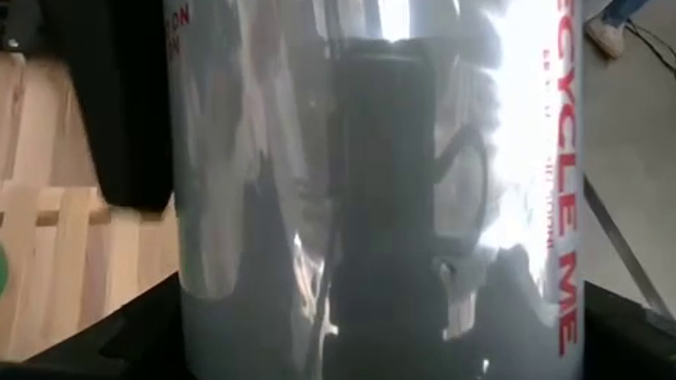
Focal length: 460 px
distance camera the spot at (547, 268)
Reply in plain English.
2.4 inches, roughly.

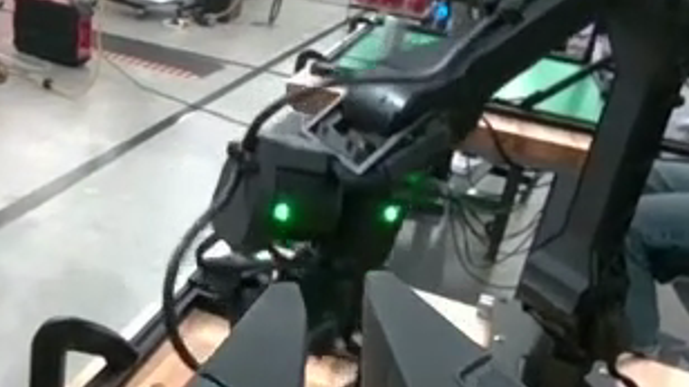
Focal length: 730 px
distance camera the spot at (609, 329)
Reply in plain English.
26.9 inches, roughly.

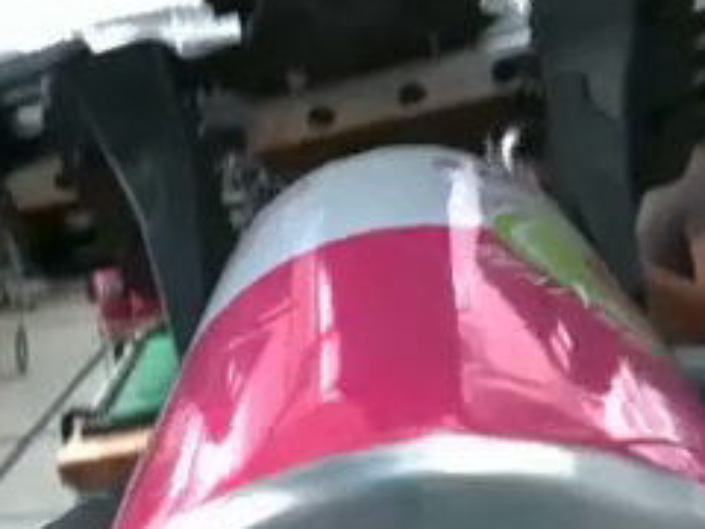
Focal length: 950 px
distance camera the spot at (104, 136)
Reply in plain English.
7.2 inches, roughly.

